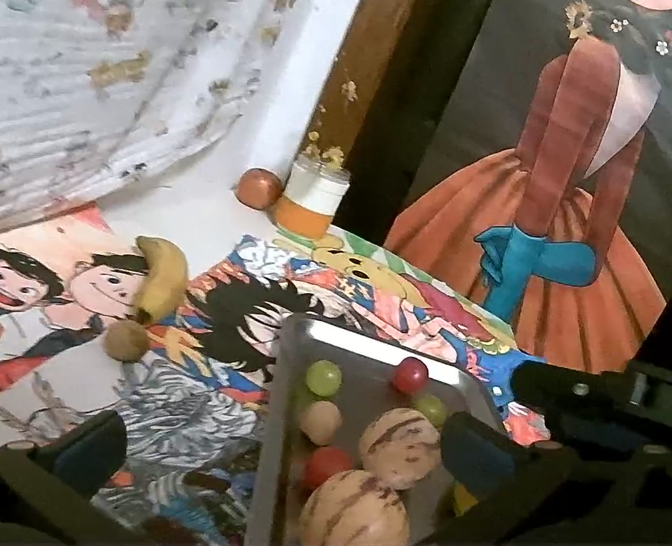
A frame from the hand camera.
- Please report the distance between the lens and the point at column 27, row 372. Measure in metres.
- ~0.233 m
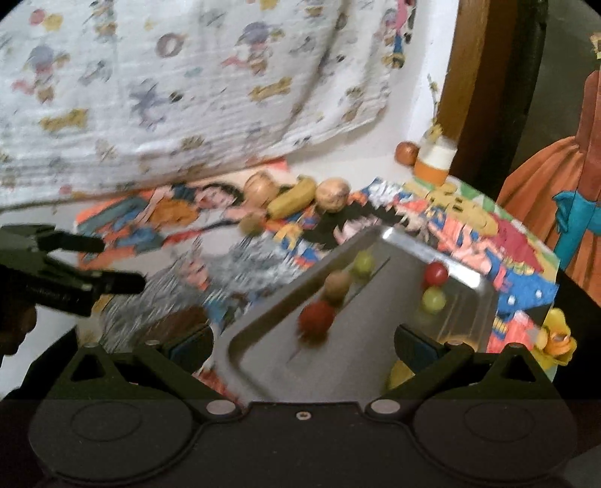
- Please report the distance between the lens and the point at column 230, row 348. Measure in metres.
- ~0.216 m
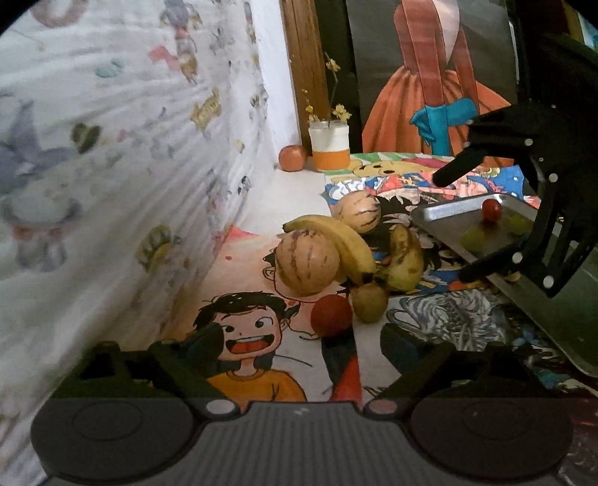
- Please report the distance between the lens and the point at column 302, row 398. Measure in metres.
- ~0.146 m
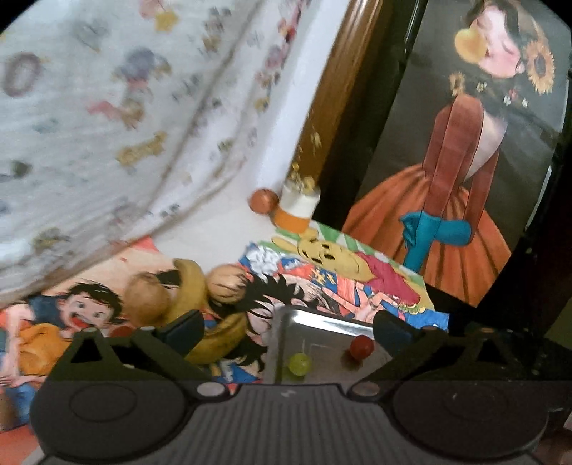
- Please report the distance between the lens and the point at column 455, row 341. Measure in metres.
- ~0.078 m
